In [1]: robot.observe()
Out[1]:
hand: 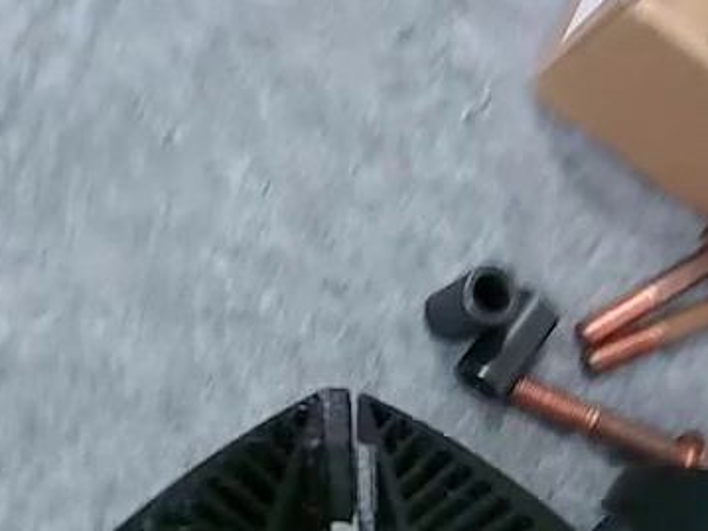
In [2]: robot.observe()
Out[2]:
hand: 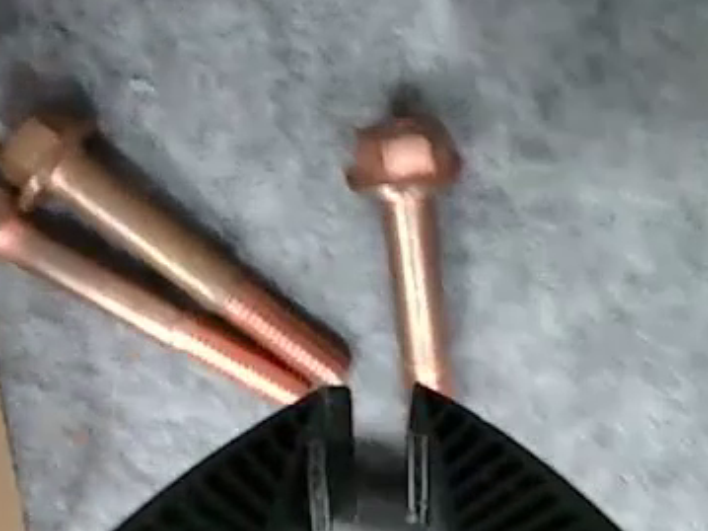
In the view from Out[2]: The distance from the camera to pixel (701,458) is 16.9 centimetres.
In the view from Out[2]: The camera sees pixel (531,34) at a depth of 14.9 centimetres.
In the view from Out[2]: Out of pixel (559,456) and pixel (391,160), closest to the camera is pixel (391,160).
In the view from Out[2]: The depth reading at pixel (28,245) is 16.9 centimetres.
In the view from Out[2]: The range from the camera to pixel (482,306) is 16.7 centimetres.
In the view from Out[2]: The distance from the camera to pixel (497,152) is 15.7 centimetres.
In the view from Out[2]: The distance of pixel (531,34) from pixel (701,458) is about 8.6 centimetres.
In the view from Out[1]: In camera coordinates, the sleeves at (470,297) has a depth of 24.4 centimetres.
